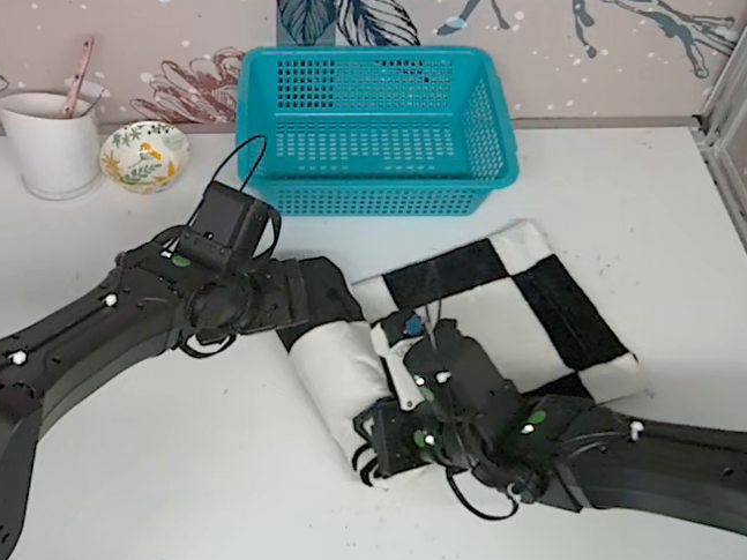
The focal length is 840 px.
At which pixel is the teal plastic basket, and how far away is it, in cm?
(358, 132), 123.2 cm
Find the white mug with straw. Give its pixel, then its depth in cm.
(52, 133), 106.2 cm
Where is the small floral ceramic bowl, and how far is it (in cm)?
(146, 158), 119.0 cm
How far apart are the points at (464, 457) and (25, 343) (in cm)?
39.5
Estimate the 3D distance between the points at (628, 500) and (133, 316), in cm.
37.3
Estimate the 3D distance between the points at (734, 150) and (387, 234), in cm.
58.7
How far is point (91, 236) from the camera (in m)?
1.137
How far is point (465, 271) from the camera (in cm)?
105.4
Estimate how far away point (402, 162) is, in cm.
120.0
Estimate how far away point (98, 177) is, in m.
1.141
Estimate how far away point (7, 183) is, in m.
1.175
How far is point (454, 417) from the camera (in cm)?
70.7
